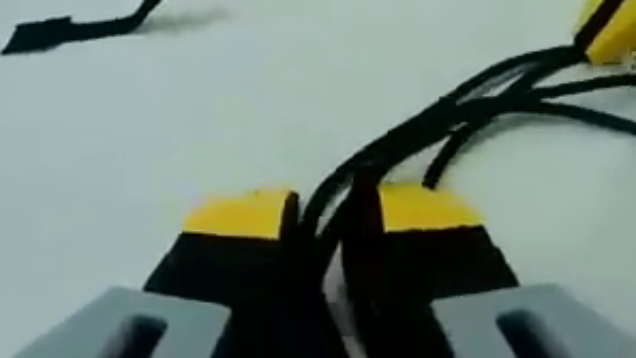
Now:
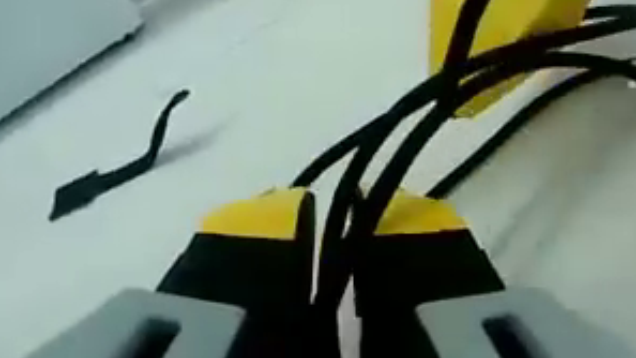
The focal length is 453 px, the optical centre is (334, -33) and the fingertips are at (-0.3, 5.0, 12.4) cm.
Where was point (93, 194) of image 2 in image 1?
[58, 40]
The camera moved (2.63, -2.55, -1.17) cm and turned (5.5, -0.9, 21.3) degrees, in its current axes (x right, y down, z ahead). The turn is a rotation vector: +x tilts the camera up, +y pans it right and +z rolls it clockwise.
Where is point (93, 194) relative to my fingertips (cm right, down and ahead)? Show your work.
Match in image 1: (58, 40)
Lens distortion: too large to triangulate
Depth by eye ~ 23.9 cm
Right of the camera ~ -15.9 cm
Down from the camera ~ 14.8 cm
From the fingertips = (right, down, depth) - fingertips = (-15.9, 14.8, 23.9) - (-0.3, 5.0, 12.4) = (-15.6, 9.8, 11.5) cm
If I closed now, would that point be between the fingertips? no
